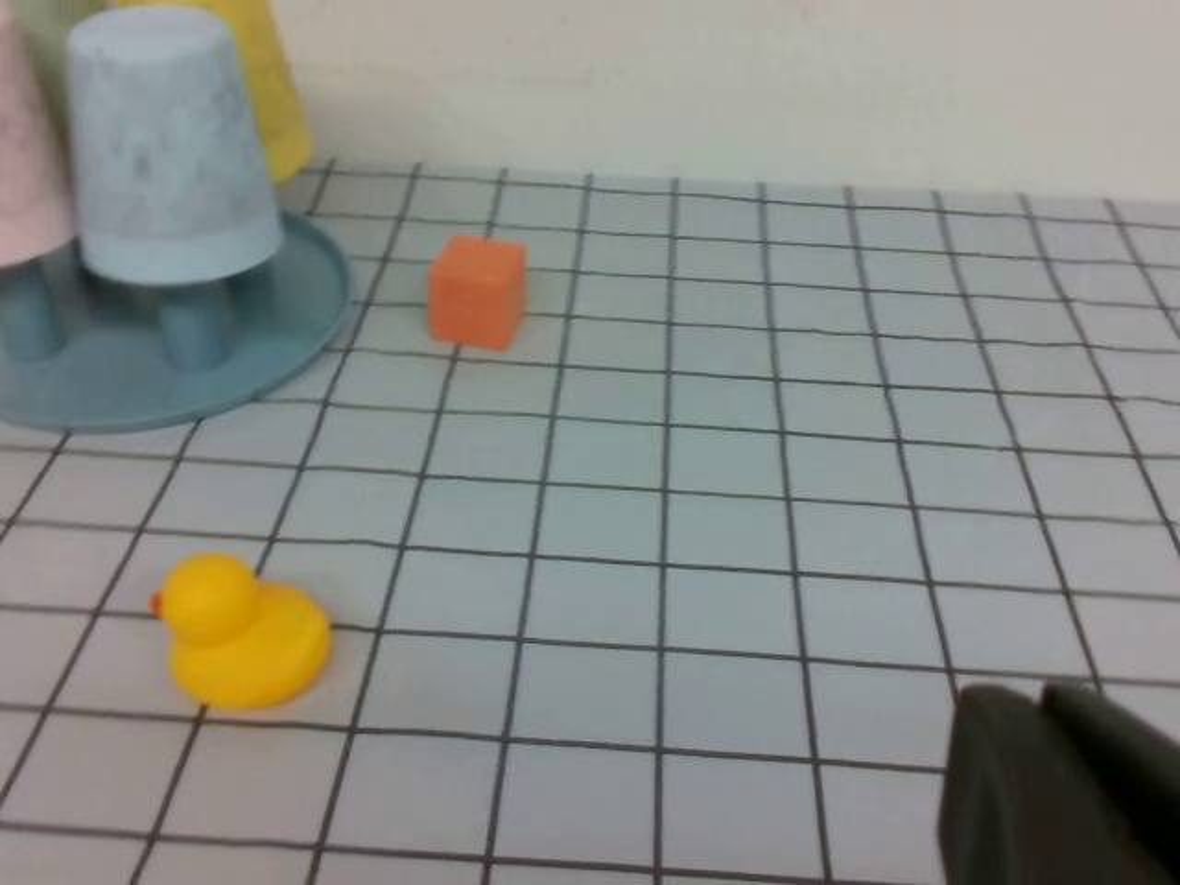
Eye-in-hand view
Prompt: Say the cup is blown rightward. Does it drift toward the middle or the edge of the image? Answer in JSON.
Response: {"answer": "the middle"}

Prompt: If the two vertical halves of the frame changed places, would the cup be found to the right of the centre line? Answer in JSON.
Response: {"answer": "yes"}

Prompt: Viewed upside down, would the orange block at pixel (476, 275) look higher in the photo than the cup? Answer in JSON.
Response: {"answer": "yes"}

